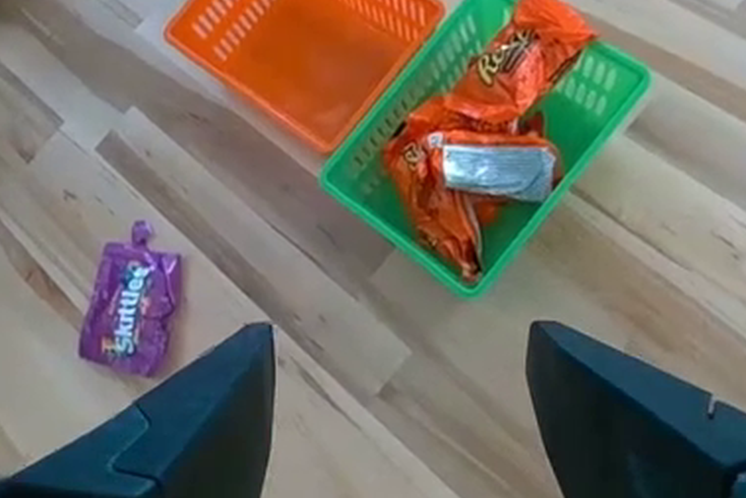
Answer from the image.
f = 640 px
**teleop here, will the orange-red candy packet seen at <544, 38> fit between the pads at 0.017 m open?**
nope

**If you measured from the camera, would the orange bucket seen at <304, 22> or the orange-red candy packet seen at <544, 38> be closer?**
the orange-red candy packet

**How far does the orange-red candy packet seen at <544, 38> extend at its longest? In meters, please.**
0.078 m

